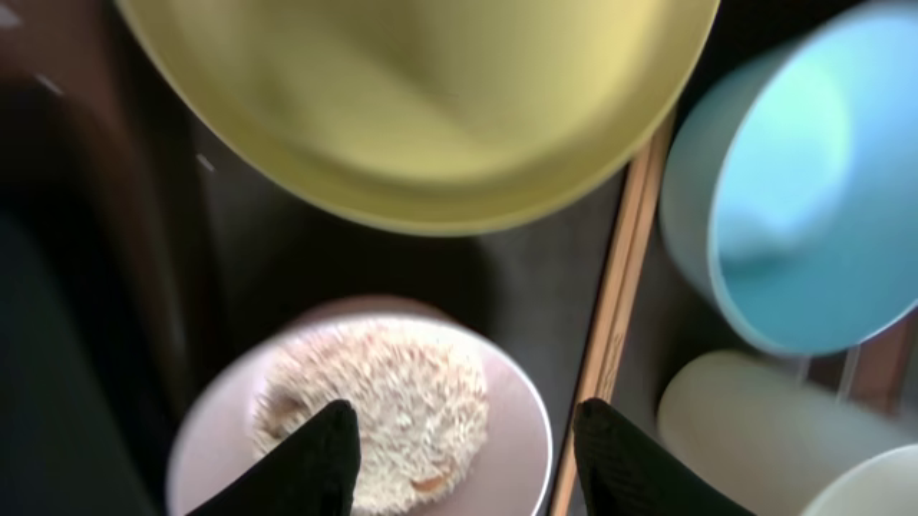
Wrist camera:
The gap between the jaw tips and the rice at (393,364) is about 8.8 cm.
